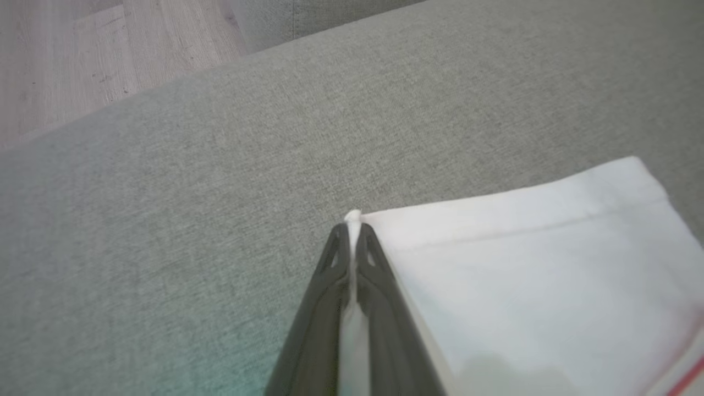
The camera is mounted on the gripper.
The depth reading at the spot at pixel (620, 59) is 5.3 in.
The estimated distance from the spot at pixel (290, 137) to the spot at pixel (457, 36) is 4.3 in.
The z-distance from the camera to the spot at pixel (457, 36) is 5.8 in.
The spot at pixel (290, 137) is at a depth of 4.8 in.
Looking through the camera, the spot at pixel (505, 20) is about 6.0 in away.
